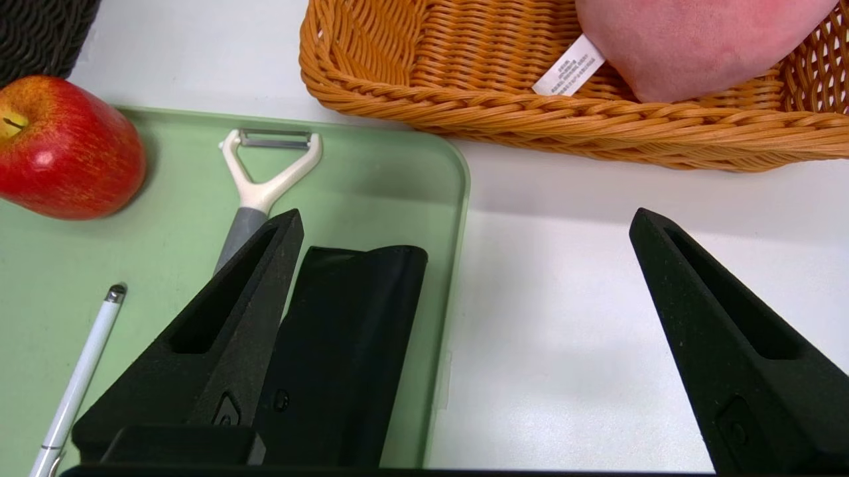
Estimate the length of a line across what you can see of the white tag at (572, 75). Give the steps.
Actual size ≈ 2.1 cm
Edges: (556, 60), (582, 84)
Size in pixels = √((582 - 556)² + (84 - 60)²) = 35 px
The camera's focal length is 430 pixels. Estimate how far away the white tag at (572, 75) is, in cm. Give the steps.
Distance from the camera = focal length × actual size / size in pixels = 430 × 2.1 / 35 = 25.8 cm
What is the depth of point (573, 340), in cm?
24.5
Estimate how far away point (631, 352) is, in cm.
24.1
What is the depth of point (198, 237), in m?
0.280
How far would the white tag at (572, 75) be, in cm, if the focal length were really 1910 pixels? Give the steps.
Distance from the camera = focal length × actual size / size in pixels = 1910 × 2.1 / 35 = 114.6 cm
